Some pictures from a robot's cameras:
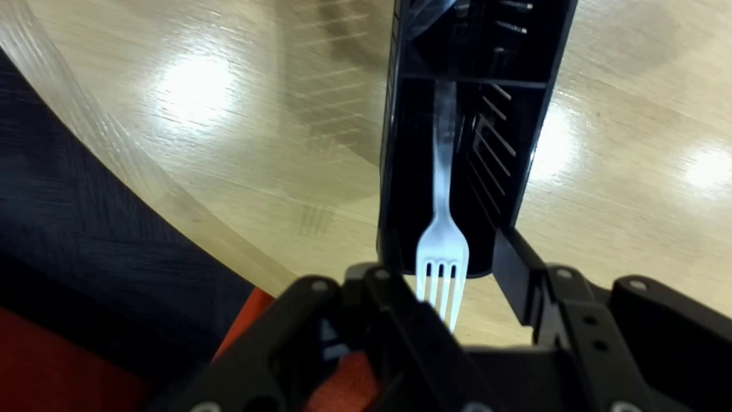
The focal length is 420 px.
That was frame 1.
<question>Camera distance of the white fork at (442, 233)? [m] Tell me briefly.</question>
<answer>0.192 m from the camera.</answer>
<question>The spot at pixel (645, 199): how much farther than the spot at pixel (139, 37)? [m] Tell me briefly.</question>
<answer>Roughly 0.062 m.</answer>
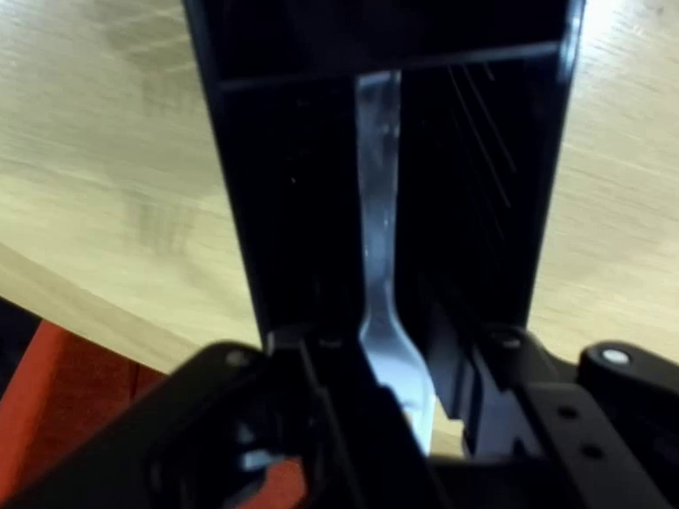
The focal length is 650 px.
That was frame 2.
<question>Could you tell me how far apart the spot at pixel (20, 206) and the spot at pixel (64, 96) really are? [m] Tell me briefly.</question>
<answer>0.057 m or so.</answer>
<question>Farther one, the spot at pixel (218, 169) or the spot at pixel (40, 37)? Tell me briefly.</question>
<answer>The spot at pixel (218, 169) is farther.</answer>
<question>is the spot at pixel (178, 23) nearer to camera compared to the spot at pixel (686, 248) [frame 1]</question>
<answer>Yes</answer>
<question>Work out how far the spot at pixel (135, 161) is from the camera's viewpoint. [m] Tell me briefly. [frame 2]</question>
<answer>0.232 m, roughly.</answer>
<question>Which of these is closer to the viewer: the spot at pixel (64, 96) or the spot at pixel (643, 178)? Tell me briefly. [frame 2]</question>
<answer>Pretty sure it's the spot at pixel (64, 96).</answer>
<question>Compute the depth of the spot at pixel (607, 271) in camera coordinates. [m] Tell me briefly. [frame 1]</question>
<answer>0.335 m from the camera.</answer>
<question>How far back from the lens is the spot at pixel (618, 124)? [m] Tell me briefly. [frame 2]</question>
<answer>Estimated at 0.245 m.</answer>
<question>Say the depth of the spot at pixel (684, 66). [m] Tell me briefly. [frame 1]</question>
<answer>That's 0.258 m.</answer>
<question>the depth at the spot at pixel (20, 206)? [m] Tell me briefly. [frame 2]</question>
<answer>Estimated at 0.242 m.</answer>
